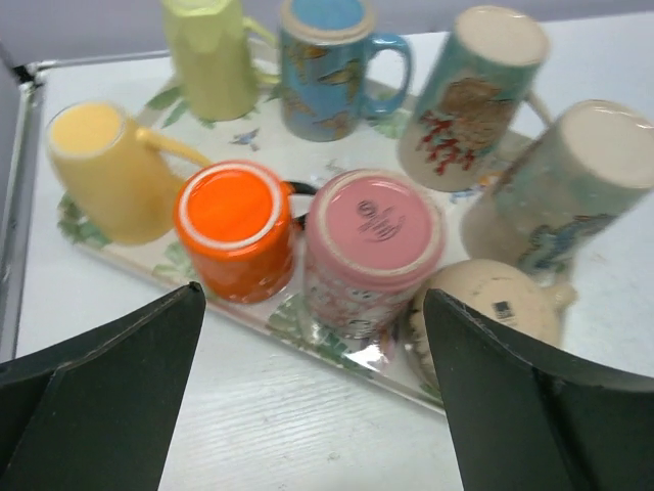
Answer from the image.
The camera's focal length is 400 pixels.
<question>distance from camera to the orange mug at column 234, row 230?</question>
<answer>About 27.0 cm</answer>
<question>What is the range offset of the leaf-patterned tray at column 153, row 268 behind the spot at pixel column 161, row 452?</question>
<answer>About 23.0 cm</answer>
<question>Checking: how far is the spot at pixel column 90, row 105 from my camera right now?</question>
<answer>About 29.1 cm</answer>
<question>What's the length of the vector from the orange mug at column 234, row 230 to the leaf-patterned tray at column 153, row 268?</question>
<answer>About 12.0 cm</answer>
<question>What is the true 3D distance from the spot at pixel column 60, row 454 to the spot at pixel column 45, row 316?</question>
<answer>About 31.0 cm</answer>
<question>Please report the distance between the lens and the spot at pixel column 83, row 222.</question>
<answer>About 36.4 cm</answer>
